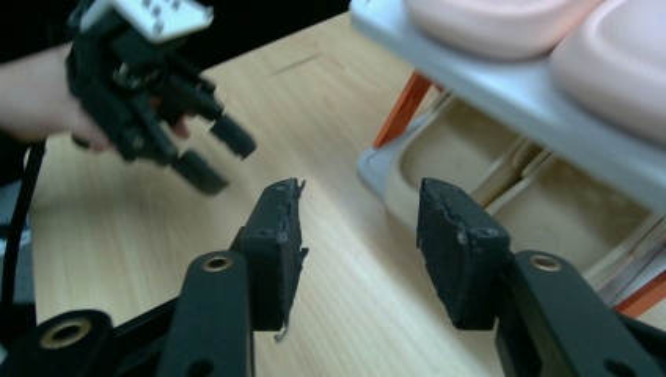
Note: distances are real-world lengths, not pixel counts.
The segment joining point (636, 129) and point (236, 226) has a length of 0.294 m.
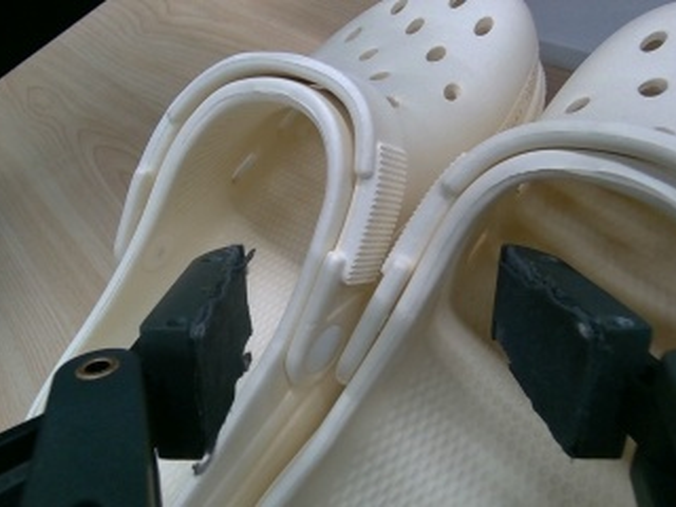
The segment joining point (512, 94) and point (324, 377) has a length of 0.123 m.
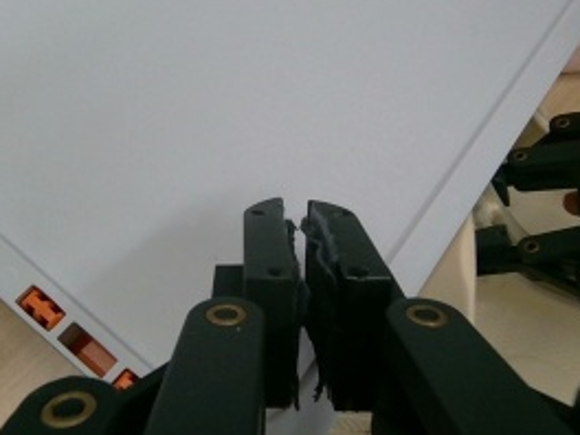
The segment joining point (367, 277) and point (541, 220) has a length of 0.304 m.
